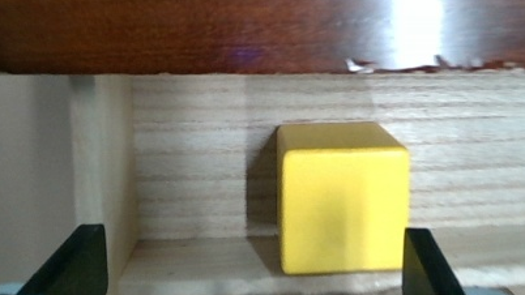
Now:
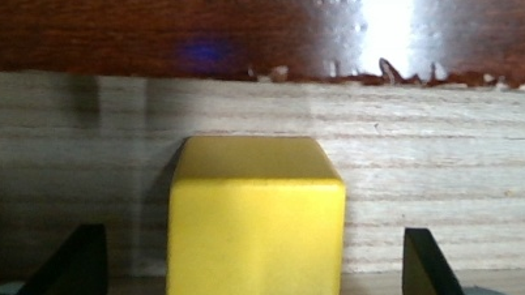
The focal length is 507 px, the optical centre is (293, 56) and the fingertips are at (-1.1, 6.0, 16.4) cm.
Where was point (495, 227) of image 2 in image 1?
out of view
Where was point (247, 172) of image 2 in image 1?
[334, 145]
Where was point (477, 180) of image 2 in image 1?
[509, 152]
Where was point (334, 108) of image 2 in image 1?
[392, 98]
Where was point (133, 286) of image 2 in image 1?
[244, 242]
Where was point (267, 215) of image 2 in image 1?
[351, 177]
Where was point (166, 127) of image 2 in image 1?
[262, 118]
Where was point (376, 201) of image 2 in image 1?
[428, 171]
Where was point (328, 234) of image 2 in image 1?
[398, 191]
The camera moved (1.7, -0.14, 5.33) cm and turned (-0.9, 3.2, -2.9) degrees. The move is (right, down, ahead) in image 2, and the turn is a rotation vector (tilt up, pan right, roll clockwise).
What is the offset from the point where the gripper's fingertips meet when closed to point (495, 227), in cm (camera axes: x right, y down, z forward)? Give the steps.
In image 1: out of view, so can't triangulate
Estimated depth ≈ 20.2 cm
Right of the camera = (x - centre x) * depth / focal length = (495 - 293) * 20.2 / 507 = 8.0 cm
Down from the camera = (y - centre y) * depth / focal length = (227 - 56) * 20.2 / 507 = 6.8 cm
Offset = (right, down, depth) - fingertips = (8.0, 6.8, 20.2) - (-1.1, 6.0, 16.4) = (9.1, 0.8, 3.8) cm
Would the fingertips close on that exact spot? no
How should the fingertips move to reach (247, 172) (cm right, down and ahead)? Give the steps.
In image 1: (334, 145)
Lens distortion: small
Without the rotation = (334, 145) rotated by (0.9, -3.2, 2.9) degrees = (301, 138)
Disparity in x = 301 - 247 = 54 px
Pixels from centre = 301 - 293 = 8 px
Depth = (focal length * move right - pixels from centre * move ahead) / disparity = (507 * 1.7 - 8 * 5.33) / 54 = (861.9 - 42.64) / 54 = 819.26 / 54 = 15.2 cm
Right of the camera = (x - centre x) * depth / focal length = (247 - 293) * 15.2 / 507 = -1.4 cm
Down from the camera = (y - centre y) * depth / focal length = (172 - 56) * 15.2 / 507 = 3.5 cm
Offset = (right, down, depth) - fingertips = (-1.4, 3.5, 15.2) - (-1.1, 6.0, 16.4) = (-0.3, -2.5, -1.2) cm
Would the fingertips close on that exact spot? no
